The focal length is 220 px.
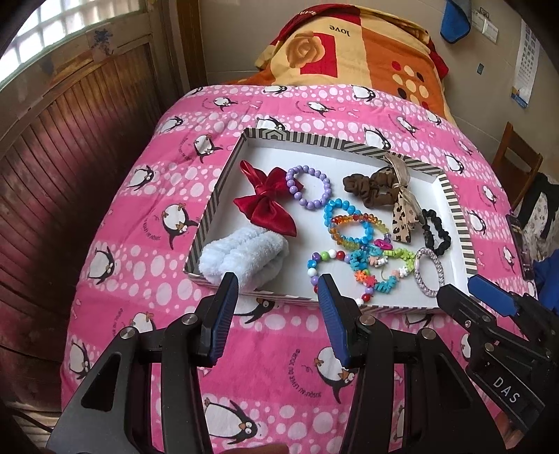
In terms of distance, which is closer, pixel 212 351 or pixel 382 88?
pixel 212 351

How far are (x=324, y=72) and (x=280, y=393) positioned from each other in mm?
566

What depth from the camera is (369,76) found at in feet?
1.254

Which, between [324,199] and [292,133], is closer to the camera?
[324,199]

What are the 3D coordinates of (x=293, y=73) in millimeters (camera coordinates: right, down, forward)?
(41, -372, 416)

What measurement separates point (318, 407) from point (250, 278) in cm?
13.9

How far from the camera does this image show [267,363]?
0.553ft

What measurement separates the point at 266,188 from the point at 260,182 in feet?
0.036

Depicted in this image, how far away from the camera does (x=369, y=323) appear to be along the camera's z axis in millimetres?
73

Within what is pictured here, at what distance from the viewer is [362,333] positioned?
0.234 ft

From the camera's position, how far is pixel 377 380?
0.154 ft

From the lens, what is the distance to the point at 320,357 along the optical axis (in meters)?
0.172

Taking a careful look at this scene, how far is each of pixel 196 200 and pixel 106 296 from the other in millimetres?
169

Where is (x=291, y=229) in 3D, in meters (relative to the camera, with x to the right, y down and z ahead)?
(0.014, 0.001, 0.211)

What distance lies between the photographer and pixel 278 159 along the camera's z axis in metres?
0.301

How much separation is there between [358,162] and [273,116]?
0.173 metres

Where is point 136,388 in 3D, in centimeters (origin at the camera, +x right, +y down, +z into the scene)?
(-4.6, 5.2, 4.5)

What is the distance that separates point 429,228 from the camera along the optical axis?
225mm

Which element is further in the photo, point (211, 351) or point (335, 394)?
point (335, 394)

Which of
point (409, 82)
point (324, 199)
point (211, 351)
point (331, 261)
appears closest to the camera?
point (211, 351)

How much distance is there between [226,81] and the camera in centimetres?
63.3

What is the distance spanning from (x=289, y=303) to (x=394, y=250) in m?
0.135

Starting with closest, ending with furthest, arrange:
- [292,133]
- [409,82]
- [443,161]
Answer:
[292,133] → [443,161] → [409,82]
